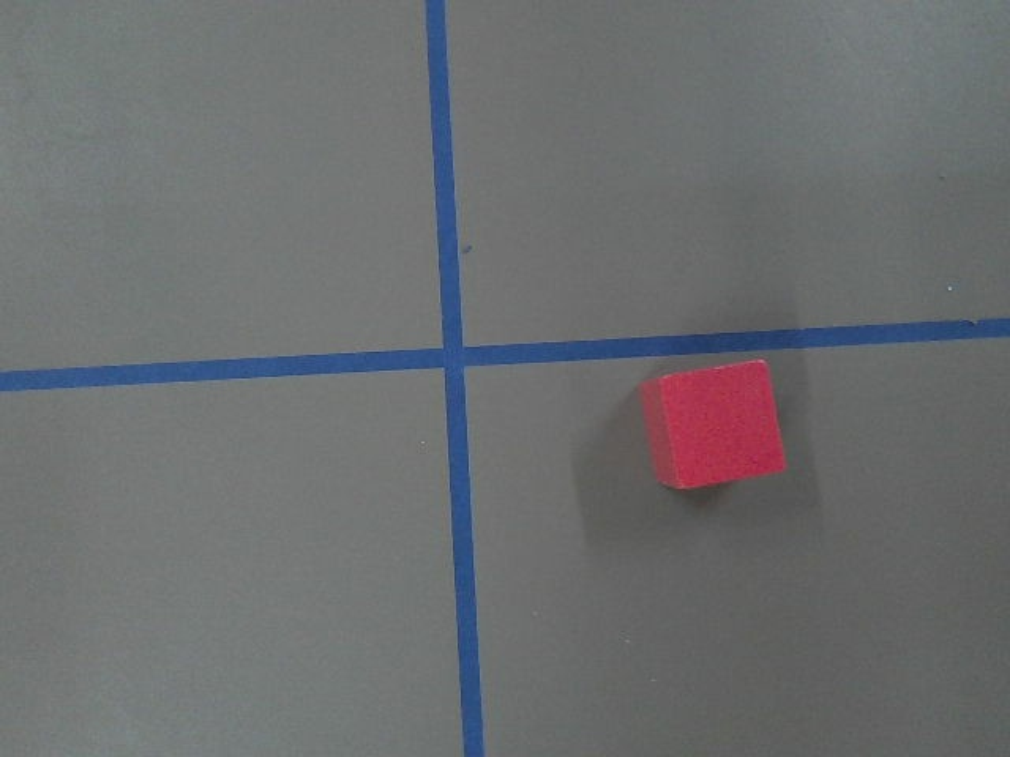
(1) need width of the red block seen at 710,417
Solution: The real-world width of the red block seen at 710,417 is close to 5.9 cm.
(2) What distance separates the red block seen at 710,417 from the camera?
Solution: From the viewpoint of this photo, the red block seen at 710,417 is 32.5 cm away.
